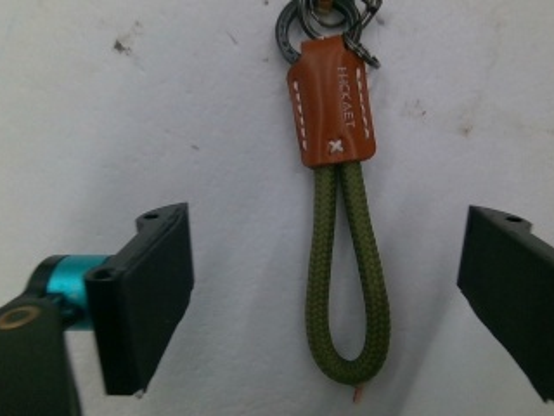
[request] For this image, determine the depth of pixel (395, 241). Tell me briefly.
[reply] Approximately 12.0 cm.
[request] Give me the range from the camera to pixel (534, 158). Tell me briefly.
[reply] Approximately 11.8 cm.
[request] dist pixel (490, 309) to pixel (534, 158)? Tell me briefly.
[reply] About 6.4 cm apart.
